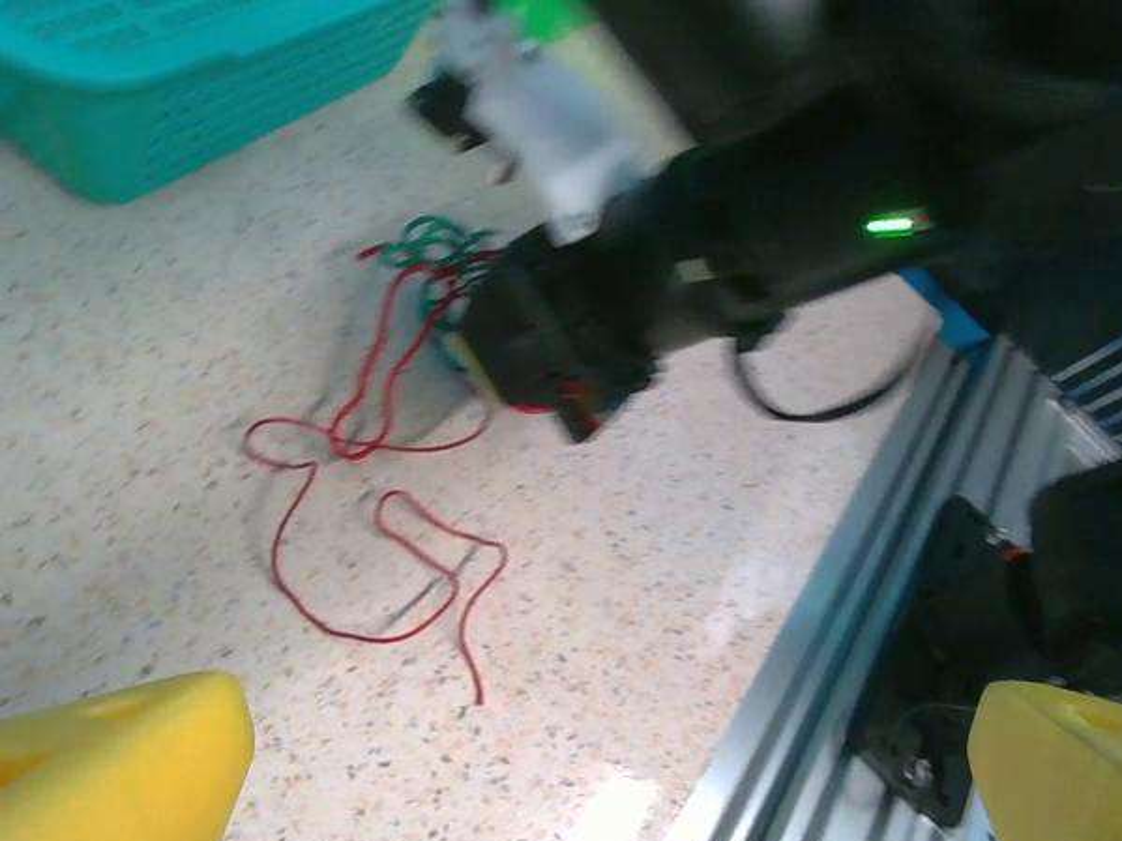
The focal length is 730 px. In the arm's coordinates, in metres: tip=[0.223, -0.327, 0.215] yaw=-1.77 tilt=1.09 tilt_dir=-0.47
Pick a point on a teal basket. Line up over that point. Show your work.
Teal basket: pixel (126, 94)
Where the gripper would land: (344, 824)
Gap right in the image ~ -0.125 m
Gap up in the image ~ 0.205 m
Image right, in the arm's axes = (cos(yaw), sin(yaw)) = (cos(-1.77), sin(-1.77)) = (-0.198, -0.980)
Image up, in the arm's axes = (-sin(yaw), cos(yaw)) = (0.980, -0.198)
Move = gap right * image right + gap up * image up = -0.125 * (-0.198, -0.980) + 0.205 * (0.980, -0.198) = (0.226, 0.082) m
New position = tip + move = (0.223, -0.327) + (0.226, 0.082) = (0.449, -0.245) m
Distance to move = sqrt(0.226**2 + 0.082**2) = 0.240 m
Lined up before the move (within 0.02 m)? 0.240 >= 0.02, so no
